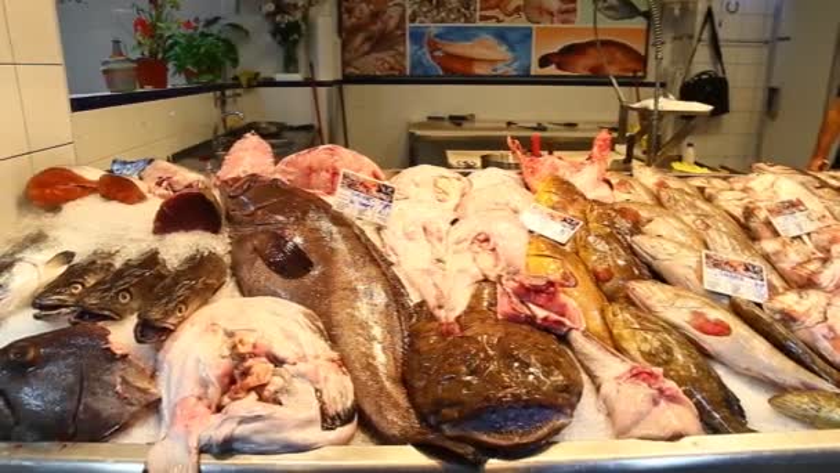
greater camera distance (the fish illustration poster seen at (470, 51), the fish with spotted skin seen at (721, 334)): fish illustration poster
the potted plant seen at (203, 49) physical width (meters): 0.31
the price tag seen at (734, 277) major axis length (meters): 0.12
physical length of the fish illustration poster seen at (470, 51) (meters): 0.59
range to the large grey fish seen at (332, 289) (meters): 1.32
